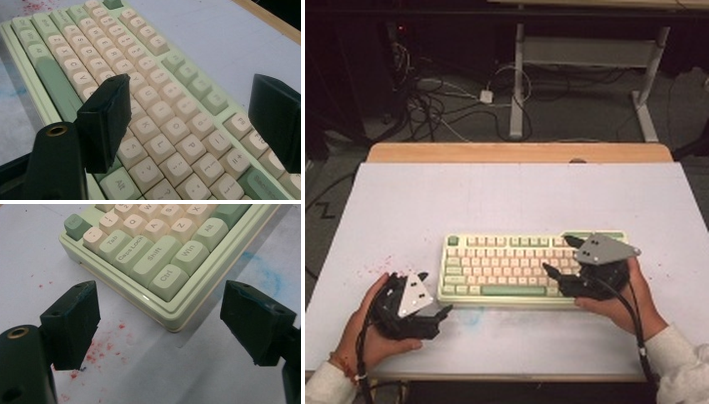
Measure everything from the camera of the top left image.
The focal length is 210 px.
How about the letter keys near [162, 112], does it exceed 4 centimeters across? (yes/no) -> no
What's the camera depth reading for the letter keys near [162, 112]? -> around 17.1 centimeters
